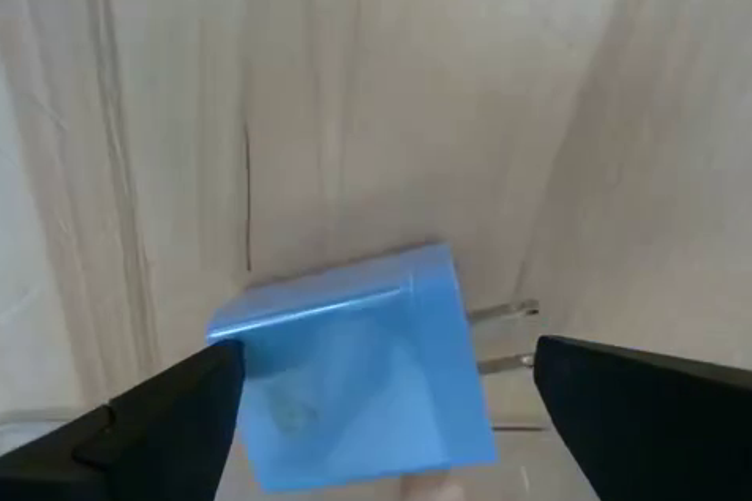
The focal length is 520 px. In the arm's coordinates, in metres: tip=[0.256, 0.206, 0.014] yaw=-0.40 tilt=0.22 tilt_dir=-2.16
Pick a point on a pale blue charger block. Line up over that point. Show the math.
Pale blue charger block: at (360, 403)
Going straight down, the gripper lands at: (397, 357)
Gap right in the image ≈ -0.008 m
Gap up in the image ≈ -0.013 m
Image right, in the arm's axes = (cos(yaw), sin(yaw)) = (cos(-0.40), sin(-0.40)) = (0.921, -0.389)
Image up, in the arm's axes = (-sin(yaw), cos(yaw)) = (0.389, 0.921)
Move = gap right * image right + gap up * image up = -0.008 * (0.921, -0.389) + (-0.013) * (0.389, 0.921) = (-0.012, -0.009) m
Goal = tip + move = (0.256, 0.206) + (-0.012, -0.009) = (0.244, 0.197) m
Length of the move = sqrt((-0.012)^2 + (-0.009)^2) = 0.015 m
Lined up before the move (within 0.02 m)? 0.015 < 0.02, so yes
